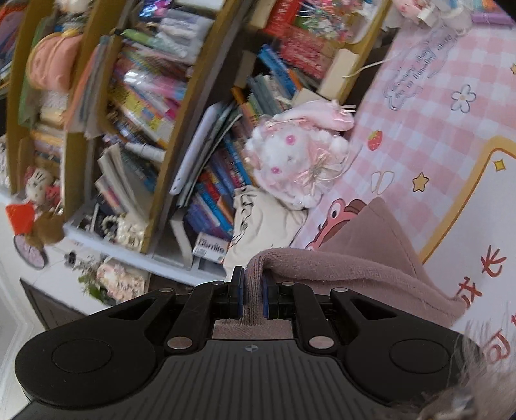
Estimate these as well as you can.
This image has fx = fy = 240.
Find which of the cream garment at (264, 225) and the white-and-pink plush bunny at (296, 152) lies farther from the camera.
A. the white-and-pink plush bunny B. the cream garment
=> B
the white-and-pink plush bunny at (296, 152) how wide
A. 3.9 cm B. 8.3 cm C. 17.6 cm
=> C
